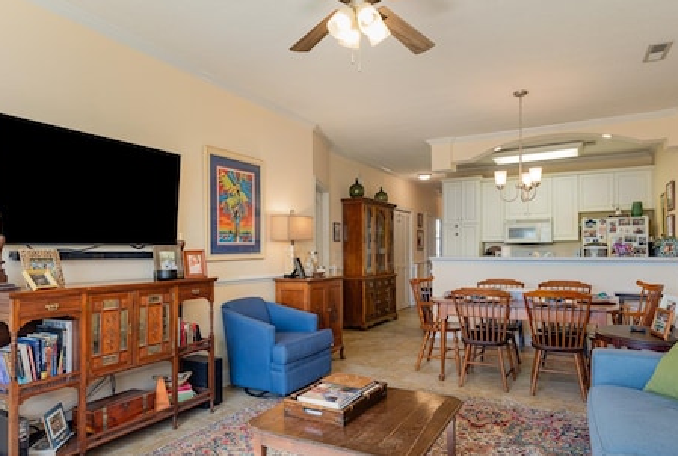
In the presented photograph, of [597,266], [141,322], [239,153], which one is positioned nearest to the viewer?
[141,322]

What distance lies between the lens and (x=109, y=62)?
10.4 feet

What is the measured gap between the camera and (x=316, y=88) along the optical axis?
4.21 meters

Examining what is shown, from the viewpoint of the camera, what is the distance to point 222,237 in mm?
4038

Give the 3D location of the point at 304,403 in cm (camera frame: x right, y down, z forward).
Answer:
(-16, 81, 198)

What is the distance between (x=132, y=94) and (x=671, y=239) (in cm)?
562

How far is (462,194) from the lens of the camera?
25.5 feet

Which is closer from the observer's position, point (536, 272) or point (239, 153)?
point (239, 153)

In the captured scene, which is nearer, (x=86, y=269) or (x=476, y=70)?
(x=86, y=269)

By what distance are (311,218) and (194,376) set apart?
219 cm

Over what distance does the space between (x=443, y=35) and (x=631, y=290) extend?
3775 millimetres

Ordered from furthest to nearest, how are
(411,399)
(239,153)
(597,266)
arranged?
1. (597,266)
2. (239,153)
3. (411,399)

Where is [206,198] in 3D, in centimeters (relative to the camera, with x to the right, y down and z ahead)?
(-116, -25, 387)

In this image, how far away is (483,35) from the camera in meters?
3.16

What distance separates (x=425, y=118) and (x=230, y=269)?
110 inches

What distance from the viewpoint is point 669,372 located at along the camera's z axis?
6.75ft

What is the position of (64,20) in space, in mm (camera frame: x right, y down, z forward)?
(-1742, -1309, 2891)

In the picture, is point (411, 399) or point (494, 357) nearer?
point (411, 399)

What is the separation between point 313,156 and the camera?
552 centimetres

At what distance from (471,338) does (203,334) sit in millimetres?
2375

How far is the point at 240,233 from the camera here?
168 inches

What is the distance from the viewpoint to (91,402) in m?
2.72

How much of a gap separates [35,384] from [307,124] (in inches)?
151
